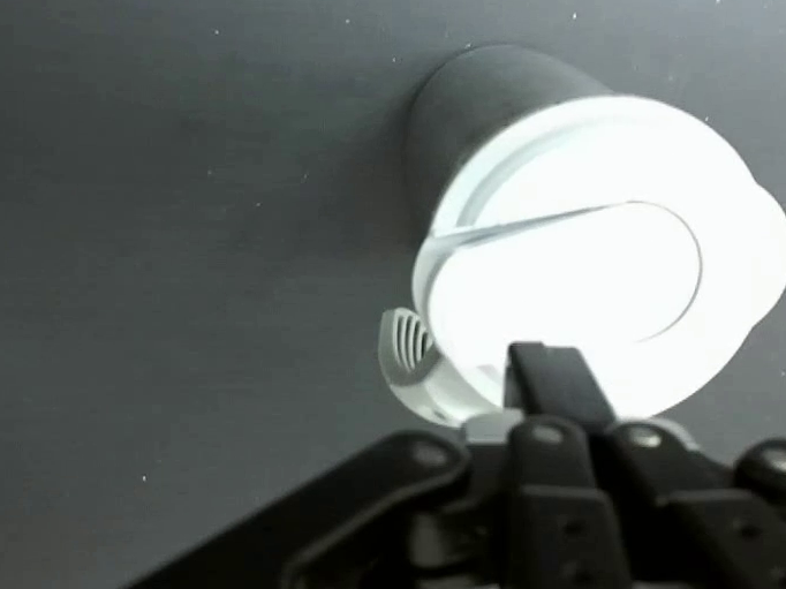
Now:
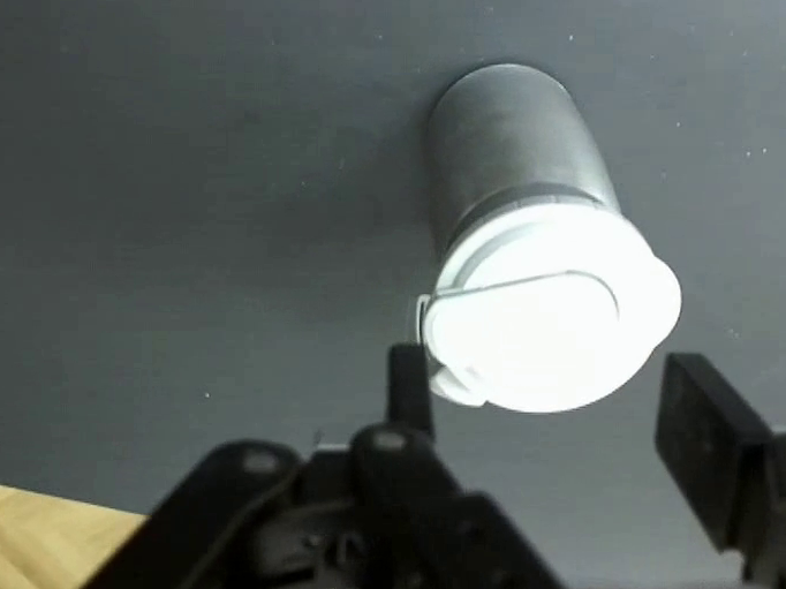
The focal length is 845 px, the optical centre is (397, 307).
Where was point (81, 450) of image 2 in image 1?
out of view
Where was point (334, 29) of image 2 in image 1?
[293, 12]
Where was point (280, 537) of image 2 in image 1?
on the gripper
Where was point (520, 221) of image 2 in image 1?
[555, 127]
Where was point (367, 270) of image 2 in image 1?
[339, 310]
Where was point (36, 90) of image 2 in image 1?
out of view
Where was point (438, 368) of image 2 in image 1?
[439, 369]
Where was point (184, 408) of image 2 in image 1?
[118, 495]
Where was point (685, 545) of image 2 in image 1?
out of view
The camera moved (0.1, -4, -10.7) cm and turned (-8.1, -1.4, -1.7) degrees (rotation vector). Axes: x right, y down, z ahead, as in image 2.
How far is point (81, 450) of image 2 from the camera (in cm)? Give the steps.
In image 1: out of view, so can't triangulate
Depth ≈ 65.4 cm
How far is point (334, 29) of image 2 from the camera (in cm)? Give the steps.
In image 1: (293, 12)
Lens distortion: small
Corrected for the turn = (293, 12) rotated by (8.1, 1.4, 1.7) degrees = (319, -132)
Disparity in y = -132 − 29 = -161 px
Pixels from centre = -132 − 307 = -439 px
Depth = (focal length × move down − pixels from centre × move ahead) / disparity = (845 × (-4) − (-439) × (-10.7)) / (-161) = (-3380 − 4697.3) / (-161) = -8077.3 / (-161) = 50.2 cm
